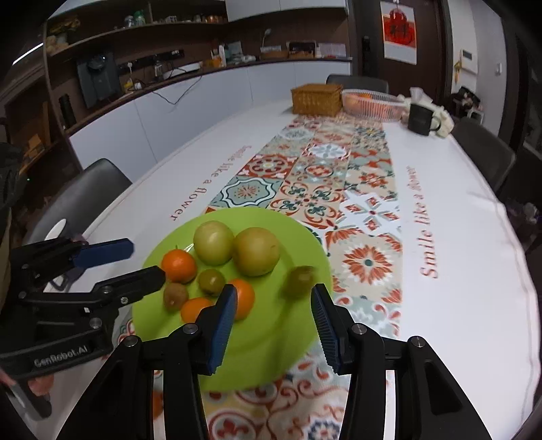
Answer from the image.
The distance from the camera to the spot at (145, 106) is 76.8 cm.
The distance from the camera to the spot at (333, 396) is 12.8 cm.
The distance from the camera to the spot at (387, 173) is 33.8 cm.
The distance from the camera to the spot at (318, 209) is 28.4 cm.
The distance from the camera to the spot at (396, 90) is 140.9 cm.
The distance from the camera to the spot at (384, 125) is 53.9 cm.
